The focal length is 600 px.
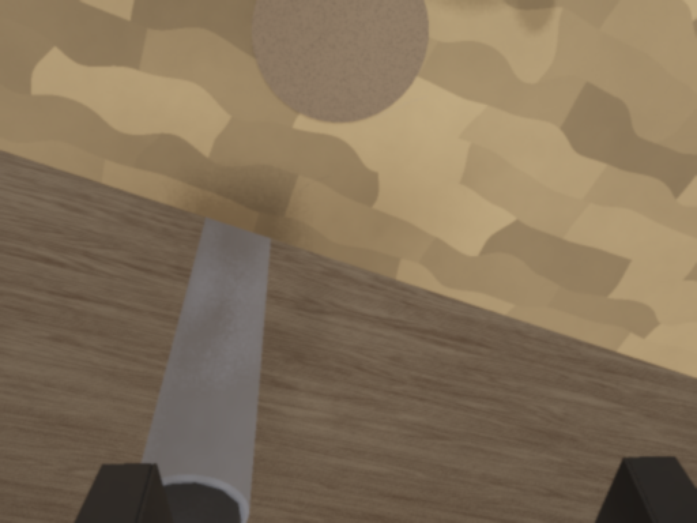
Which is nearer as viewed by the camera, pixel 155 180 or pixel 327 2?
pixel 327 2

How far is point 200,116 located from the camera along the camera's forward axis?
0.312 metres

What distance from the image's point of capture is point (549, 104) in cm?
32.0

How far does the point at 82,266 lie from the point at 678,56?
1.379m

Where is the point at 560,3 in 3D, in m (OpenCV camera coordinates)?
(0.102, -0.125, 0.292)

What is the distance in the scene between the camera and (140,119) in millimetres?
310

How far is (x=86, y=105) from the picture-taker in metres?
0.305

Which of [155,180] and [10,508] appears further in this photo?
[10,508]

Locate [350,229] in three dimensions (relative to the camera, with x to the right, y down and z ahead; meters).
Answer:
(0.001, -0.019, 0.355)

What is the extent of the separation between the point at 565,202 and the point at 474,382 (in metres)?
1.446

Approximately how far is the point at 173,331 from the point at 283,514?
84.2 cm

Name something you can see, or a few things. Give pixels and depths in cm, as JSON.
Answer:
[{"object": "coaster", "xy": [339, 53], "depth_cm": 29.5}]

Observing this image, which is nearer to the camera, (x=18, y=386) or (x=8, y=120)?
(x=8, y=120)

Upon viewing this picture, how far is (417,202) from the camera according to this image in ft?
1.142

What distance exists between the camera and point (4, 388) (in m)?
1.627

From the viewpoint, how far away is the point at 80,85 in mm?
299

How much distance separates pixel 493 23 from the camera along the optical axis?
29.6 centimetres

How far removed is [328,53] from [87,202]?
1.188 m
